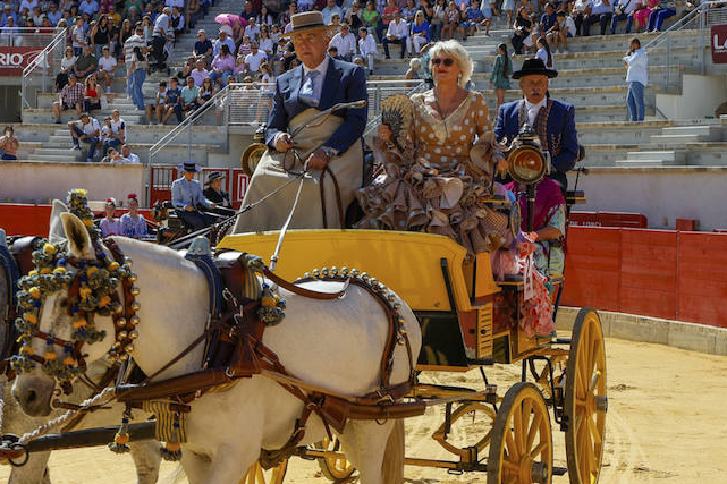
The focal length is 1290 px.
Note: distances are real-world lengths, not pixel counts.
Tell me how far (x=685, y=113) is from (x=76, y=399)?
1705 cm

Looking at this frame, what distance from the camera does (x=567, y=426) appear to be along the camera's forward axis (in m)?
6.85

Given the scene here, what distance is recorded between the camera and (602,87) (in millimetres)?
21456

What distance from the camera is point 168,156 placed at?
22.4m

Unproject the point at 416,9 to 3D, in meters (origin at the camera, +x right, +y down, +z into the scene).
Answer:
(1.11, -4.82, 26.38)

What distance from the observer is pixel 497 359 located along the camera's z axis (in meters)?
6.45

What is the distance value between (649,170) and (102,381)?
15.1 m

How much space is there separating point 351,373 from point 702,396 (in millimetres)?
6949

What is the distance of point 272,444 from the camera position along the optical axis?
4943mm

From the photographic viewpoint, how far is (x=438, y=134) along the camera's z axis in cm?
629

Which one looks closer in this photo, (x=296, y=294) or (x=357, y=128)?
(x=296, y=294)

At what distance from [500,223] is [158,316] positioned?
2322 mm

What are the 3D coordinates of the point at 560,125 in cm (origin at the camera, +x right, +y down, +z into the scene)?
(117, -69, 757)

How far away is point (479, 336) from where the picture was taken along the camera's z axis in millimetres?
5941

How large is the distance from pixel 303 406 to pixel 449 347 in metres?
1.22

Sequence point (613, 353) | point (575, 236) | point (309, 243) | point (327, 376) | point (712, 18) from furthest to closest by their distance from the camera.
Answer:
1. point (712, 18)
2. point (575, 236)
3. point (613, 353)
4. point (309, 243)
5. point (327, 376)

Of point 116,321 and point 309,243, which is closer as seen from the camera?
point 116,321

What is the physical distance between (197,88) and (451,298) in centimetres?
1942

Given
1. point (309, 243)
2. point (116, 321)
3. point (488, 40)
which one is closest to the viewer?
point (116, 321)

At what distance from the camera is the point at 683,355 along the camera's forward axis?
14.4 m

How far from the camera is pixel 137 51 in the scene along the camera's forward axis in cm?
2651

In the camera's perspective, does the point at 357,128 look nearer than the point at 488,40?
Yes

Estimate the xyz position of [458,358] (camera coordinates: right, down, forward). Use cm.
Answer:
(44, 53, 597)
